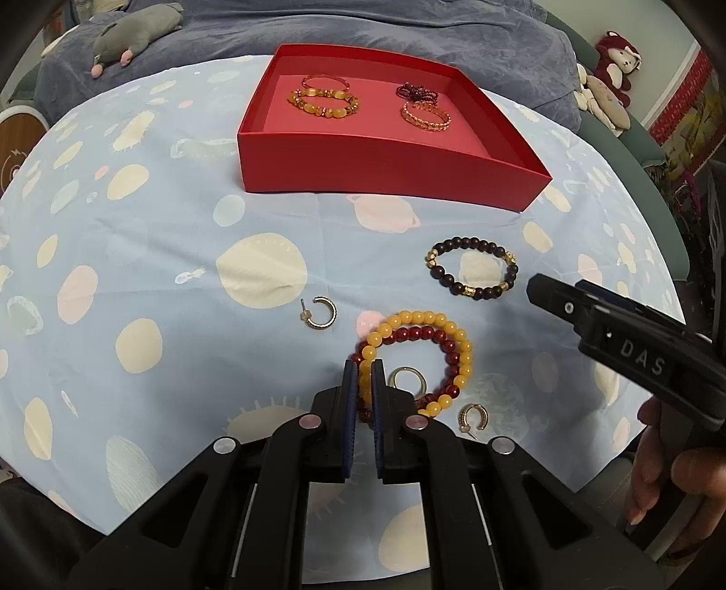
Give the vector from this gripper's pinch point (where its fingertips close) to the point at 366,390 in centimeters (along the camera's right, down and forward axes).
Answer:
(0.1, 1.2, 0.0)

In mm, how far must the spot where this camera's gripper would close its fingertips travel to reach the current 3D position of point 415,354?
35

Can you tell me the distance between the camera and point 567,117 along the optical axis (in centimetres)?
77.3

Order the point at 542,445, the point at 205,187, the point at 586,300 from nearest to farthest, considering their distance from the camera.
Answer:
the point at 586,300 → the point at 542,445 → the point at 205,187

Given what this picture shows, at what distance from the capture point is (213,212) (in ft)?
0.530

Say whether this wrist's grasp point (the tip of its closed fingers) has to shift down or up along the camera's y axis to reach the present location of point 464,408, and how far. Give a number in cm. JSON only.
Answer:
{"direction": "down", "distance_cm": 2.9}

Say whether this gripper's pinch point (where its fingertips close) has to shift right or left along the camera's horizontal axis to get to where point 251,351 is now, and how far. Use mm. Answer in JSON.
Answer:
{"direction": "left", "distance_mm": 58}

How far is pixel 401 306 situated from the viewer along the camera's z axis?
0.528 ft

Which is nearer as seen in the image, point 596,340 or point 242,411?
point 596,340

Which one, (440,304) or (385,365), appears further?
(440,304)

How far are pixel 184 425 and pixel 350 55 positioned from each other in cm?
40.4

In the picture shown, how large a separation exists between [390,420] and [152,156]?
0.274m

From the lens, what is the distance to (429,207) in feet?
0.651

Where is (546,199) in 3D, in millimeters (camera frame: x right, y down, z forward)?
(207, -109, 253)

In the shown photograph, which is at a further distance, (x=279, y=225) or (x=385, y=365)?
(x=279, y=225)

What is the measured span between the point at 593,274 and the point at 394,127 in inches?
10.14

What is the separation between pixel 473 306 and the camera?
0.171 metres

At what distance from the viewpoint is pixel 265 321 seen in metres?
0.141

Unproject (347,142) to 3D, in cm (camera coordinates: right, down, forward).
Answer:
(-0.9, -9.0, 14.8)

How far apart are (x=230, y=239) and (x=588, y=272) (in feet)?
1.048

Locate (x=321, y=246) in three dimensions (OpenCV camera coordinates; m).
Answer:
(-0.025, -0.029, 0.167)

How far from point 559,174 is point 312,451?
16.80 inches

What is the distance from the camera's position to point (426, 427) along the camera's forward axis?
0.074m

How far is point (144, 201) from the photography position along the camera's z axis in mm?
155

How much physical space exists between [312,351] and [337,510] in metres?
0.084

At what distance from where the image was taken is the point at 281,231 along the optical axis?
16.5 centimetres

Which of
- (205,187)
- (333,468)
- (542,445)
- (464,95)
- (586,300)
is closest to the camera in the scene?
(333,468)
